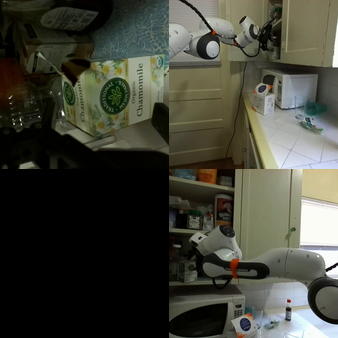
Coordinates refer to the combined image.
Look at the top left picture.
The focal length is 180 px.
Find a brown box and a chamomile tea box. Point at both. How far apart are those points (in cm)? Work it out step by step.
Brown box: at (55, 51), depth ~ 31.1 cm
Chamomile tea box: at (124, 91), depth ~ 19.7 cm
Gap in the image plane ~ 10.7 cm
Depth gap = 31.1 - 19.7 = 11.4 cm
Total distance = sqrt(gap in the image plane**2 + depth gap**2) = sqrt(10.7**2 + 11.4**2) = 15.6 cm
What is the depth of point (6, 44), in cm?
37.8
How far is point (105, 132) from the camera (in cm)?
19.4
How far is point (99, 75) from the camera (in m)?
0.18
